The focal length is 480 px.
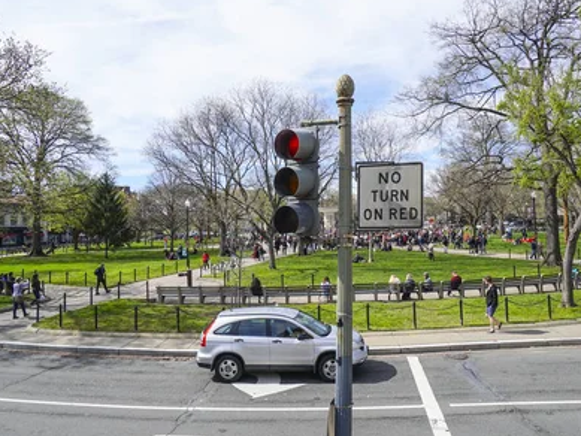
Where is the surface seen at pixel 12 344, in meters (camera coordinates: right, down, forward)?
(-8.32, 3.78, 15.33)

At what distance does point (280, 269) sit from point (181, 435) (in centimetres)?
2596

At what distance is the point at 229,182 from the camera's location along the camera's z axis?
39.8 meters

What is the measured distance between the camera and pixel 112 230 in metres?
58.1

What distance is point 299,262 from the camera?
38839 mm

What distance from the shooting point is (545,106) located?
15.7 meters

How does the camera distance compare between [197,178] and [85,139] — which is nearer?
[197,178]

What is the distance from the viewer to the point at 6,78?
74.5ft

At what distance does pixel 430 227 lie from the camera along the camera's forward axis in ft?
229

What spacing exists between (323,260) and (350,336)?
35.6 meters

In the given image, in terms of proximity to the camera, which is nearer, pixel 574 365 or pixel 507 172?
pixel 574 365

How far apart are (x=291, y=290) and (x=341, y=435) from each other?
16.5m

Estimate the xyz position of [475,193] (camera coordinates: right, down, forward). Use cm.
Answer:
(2169, -288, 5445)

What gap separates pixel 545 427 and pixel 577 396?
1.86 m

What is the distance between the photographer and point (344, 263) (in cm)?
381

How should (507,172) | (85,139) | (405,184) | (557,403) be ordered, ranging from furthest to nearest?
(85,139), (507,172), (557,403), (405,184)

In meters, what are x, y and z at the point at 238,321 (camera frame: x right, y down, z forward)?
(-1.15, 2.33, 11.05)

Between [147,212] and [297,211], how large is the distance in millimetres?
79934

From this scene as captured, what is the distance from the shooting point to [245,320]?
1105 cm

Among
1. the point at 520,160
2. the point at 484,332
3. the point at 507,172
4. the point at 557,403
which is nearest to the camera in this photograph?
the point at 557,403

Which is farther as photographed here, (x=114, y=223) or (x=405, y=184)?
(x=114, y=223)

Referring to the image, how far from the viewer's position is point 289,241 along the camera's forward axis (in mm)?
61905

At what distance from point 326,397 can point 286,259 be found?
33698mm
